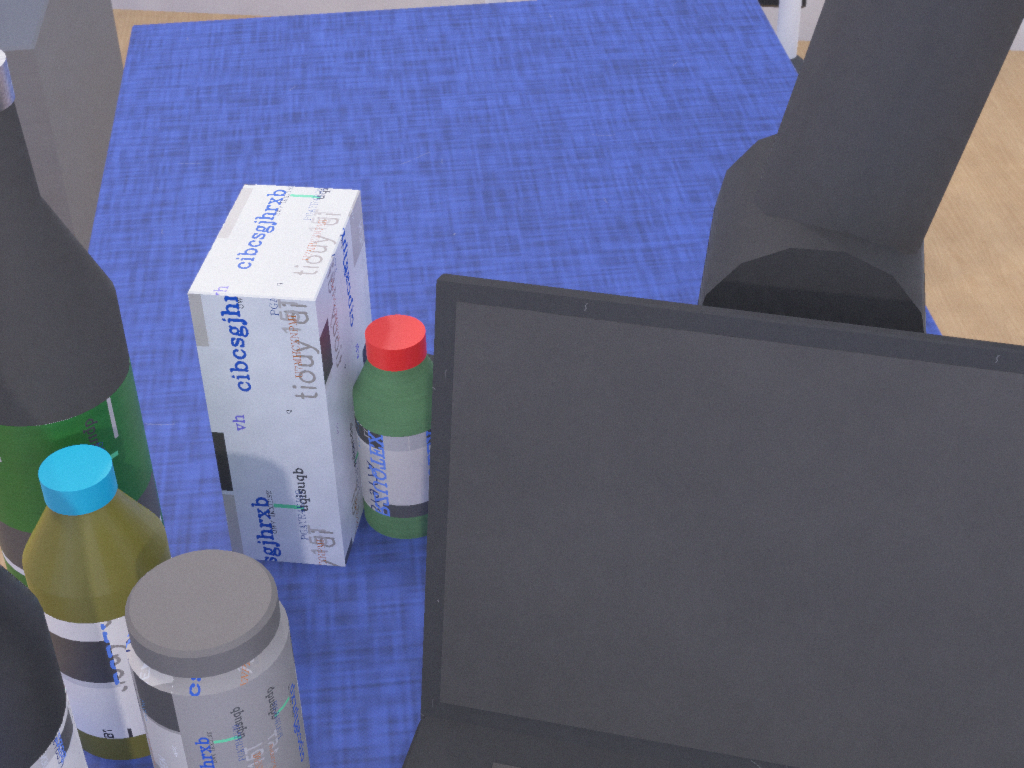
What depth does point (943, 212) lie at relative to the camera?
2.622 m

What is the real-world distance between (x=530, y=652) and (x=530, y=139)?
0.564 meters

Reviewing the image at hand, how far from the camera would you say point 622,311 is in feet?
2.085

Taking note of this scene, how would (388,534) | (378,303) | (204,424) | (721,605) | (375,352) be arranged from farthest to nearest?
(378,303) > (204,424) > (388,534) > (375,352) > (721,605)

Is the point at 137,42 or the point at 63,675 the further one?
the point at 137,42

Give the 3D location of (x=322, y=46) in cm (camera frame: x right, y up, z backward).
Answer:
(-15.6, 27.8, -131.0)

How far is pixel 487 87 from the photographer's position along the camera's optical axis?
1.246 metres

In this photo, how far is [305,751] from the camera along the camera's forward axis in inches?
26.37

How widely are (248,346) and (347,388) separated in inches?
2.85

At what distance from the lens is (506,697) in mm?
711

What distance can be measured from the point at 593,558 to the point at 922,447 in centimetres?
14.5

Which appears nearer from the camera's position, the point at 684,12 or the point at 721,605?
the point at 721,605

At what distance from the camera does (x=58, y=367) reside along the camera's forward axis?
66.5cm

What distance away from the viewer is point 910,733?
2.193 ft

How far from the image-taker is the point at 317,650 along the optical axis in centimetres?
77.5

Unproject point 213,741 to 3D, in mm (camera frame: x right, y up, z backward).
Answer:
(-116, -139, -619)

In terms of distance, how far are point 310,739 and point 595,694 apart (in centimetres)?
13.6
